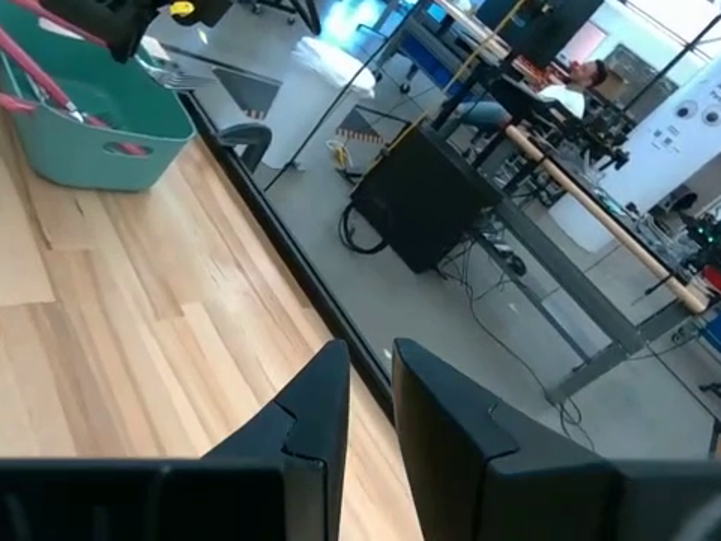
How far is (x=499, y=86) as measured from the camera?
286.4cm

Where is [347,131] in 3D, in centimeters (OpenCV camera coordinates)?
(-10.1, -102.4, 359.6)

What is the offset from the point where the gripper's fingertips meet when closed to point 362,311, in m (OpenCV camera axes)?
(0.002, 0.165, 2.065)

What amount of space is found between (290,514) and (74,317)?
1.220ft

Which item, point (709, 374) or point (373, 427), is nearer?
point (373, 427)

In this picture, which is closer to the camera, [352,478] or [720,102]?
[352,478]

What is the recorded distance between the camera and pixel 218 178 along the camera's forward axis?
59.4 cm

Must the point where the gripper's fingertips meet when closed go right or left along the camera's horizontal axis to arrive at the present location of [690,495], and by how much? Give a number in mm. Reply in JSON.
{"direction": "right", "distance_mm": 20}

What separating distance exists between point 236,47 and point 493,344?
8.667 feet

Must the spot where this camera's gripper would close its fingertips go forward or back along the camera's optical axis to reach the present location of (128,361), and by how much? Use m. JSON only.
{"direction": "forward", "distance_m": 0.242}

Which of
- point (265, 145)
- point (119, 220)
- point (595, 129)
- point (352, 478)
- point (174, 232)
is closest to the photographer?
point (352, 478)

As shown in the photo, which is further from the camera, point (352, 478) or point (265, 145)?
point (265, 145)

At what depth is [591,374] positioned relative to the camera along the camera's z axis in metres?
2.60

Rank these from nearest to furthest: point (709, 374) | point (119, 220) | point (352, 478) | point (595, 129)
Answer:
point (352, 478)
point (119, 220)
point (595, 129)
point (709, 374)

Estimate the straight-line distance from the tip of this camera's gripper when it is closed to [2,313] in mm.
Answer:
325

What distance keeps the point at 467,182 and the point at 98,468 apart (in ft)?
8.30

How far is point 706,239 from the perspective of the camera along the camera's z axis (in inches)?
98.33

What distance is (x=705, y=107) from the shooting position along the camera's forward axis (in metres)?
3.64

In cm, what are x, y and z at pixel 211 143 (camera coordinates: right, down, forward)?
(-19.5, -16.5, 62.3)

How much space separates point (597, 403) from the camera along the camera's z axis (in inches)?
115.39

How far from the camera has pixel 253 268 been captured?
0.52m

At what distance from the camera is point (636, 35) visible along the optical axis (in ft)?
12.16

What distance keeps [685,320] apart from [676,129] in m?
2.08

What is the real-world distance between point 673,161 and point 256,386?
427.1cm

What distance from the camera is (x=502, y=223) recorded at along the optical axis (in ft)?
9.43

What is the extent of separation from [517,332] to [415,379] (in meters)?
3.09

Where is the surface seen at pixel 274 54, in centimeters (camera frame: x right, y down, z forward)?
(-68.3, -169.2, 378.1)
